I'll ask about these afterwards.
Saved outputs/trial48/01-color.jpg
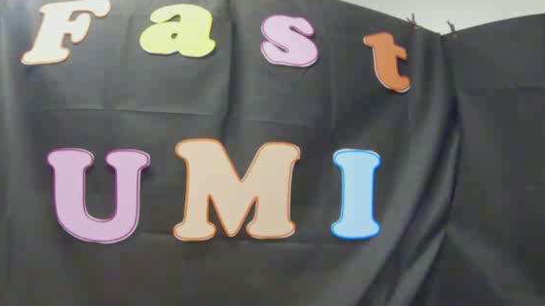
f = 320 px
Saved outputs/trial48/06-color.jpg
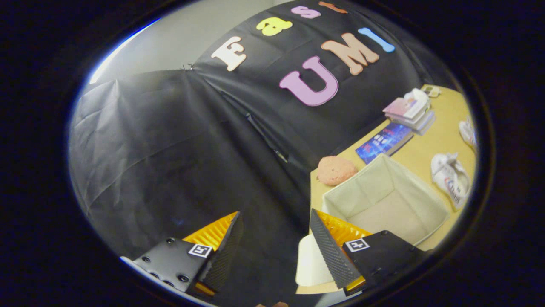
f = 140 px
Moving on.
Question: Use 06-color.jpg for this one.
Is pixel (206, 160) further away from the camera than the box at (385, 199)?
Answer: yep

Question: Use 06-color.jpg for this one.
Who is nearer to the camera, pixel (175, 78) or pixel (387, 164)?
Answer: That's pixel (387, 164).

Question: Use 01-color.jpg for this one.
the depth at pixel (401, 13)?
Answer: 118.5 centimeters.

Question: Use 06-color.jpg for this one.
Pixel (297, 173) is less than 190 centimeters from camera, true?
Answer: yep

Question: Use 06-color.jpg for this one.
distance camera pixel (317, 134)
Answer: I'd estimate 83.9 centimeters.

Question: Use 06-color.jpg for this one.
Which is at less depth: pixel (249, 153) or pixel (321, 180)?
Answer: pixel (321, 180)

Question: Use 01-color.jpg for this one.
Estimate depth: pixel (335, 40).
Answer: About 106.4 centimeters from the camera.

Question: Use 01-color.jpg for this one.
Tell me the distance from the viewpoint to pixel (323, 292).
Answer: It's 88.8 centimeters away.

